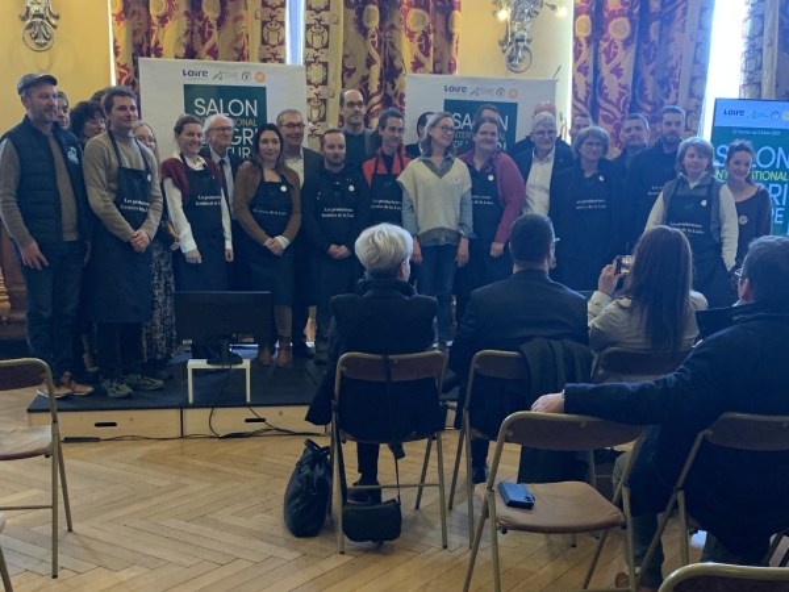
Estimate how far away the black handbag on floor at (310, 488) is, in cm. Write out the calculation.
Endpoints: (314, 441), (296, 537)
Real size ≈ 36.1 cm
Apparent size = √((314 − 296)² + (537 − 441)²) = 98 px
Focal length ≈ 750 px
Distance from the camera = focal length × real size ÷ apparent size = 750 × 36.1 ÷ 98 = 276.3 cm
